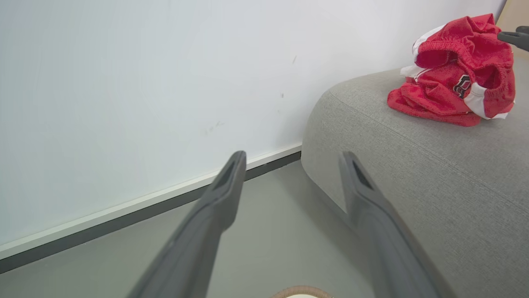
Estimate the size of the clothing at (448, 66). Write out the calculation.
Real size ≈ 16.1 cm
Opposite edges: (444, 25), (454, 124)
Size in the image = √((454 - 444)² + (124 - 25)²) = 100 px
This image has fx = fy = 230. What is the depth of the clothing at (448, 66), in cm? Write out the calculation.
Distance = focal length × real size / size in the image = 230 × 16.1 / 100 = 37.0 cm
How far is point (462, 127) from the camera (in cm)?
38.5
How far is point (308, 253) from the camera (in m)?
0.550
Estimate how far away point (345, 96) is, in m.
0.493
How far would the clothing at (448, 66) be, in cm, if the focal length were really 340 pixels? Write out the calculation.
Distance = focal length × real size / size in the image = 340 × 16.1 / 100 = 54.7 cm
